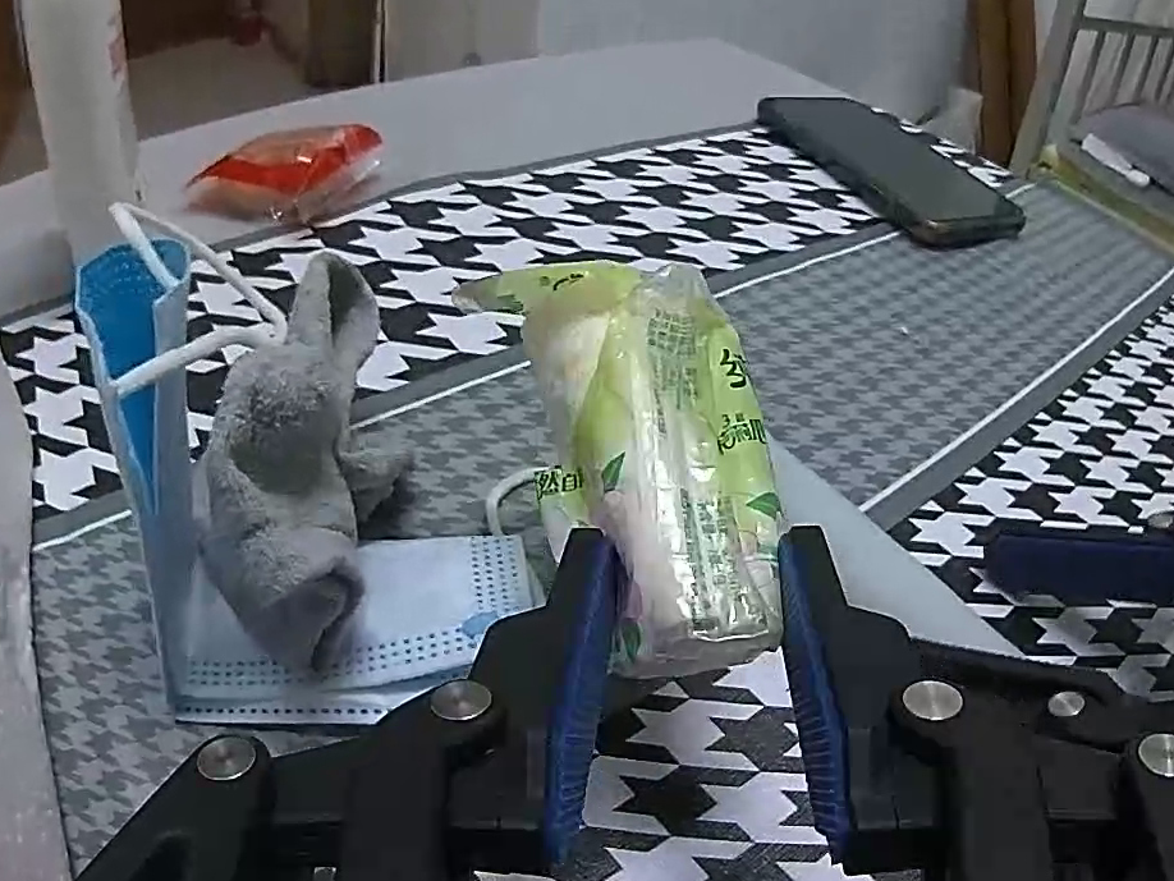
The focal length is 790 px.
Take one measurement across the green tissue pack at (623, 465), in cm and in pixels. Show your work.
True span ≈ 4.3 cm
Endpoints: (536, 497), (762, 415)
Apparent span = sqrt((762 - 536)^2 + (497 - 415)^2) = 240 px
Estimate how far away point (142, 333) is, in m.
0.104
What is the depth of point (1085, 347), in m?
0.308
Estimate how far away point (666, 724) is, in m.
0.158
